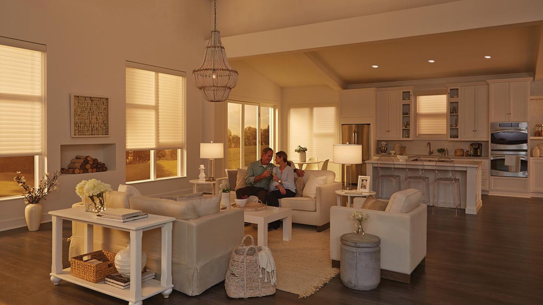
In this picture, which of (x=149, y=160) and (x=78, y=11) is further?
(x=149, y=160)

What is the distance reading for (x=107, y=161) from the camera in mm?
7207

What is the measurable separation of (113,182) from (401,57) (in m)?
6.37

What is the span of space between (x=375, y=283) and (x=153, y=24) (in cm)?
635

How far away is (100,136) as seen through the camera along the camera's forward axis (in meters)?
6.82

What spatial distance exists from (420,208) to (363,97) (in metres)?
6.99

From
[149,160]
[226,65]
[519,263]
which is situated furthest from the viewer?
[149,160]

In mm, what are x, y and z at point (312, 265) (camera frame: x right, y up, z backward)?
(417, -1151, -4129)

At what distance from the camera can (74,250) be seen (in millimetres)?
4113

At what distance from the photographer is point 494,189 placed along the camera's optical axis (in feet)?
29.7

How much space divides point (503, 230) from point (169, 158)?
241 inches

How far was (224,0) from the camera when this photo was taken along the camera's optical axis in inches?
340

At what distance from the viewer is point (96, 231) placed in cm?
394

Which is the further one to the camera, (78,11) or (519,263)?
(78,11)

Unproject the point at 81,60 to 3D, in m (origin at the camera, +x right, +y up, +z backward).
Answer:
(-3.04, 1.47, -6.48)

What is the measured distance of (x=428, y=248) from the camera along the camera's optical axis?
188 inches

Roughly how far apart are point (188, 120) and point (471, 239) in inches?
228

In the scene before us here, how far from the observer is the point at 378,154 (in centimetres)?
1064

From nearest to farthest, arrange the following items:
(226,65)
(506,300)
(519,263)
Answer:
1. (506,300)
2. (519,263)
3. (226,65)

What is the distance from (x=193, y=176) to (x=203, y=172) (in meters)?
1.68

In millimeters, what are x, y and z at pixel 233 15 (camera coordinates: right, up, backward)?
(-797, 2865, -8445)

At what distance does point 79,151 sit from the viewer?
6902 mm

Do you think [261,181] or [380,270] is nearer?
[380,270]
